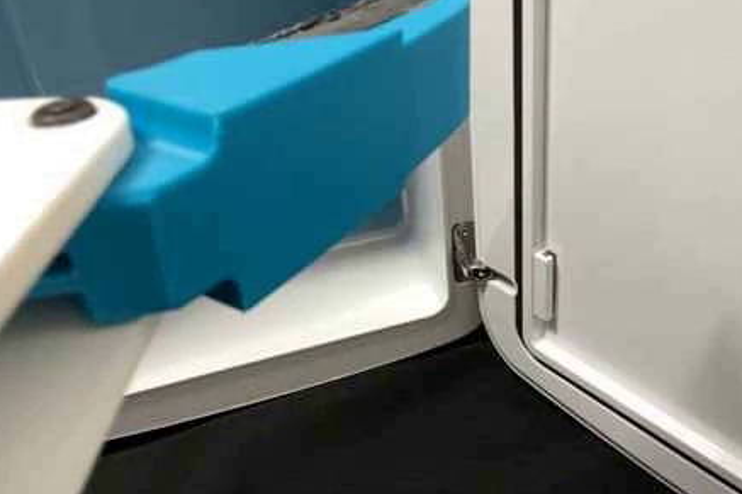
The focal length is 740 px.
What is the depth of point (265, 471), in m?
0.33
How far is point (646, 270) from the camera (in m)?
0.28
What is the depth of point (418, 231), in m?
0.41
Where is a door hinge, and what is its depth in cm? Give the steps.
Position in the image: (471, 267)
Edge pixels: (463, 223), (476, 281)
Span in pixels = √((476 - 463)² + (281 - 223)²) = 59 px
Physical span ≈ 2.8 cm
Depth = focal length × physical span / span in pixels = 740 × 2.8 / 59 = 35.1 cm
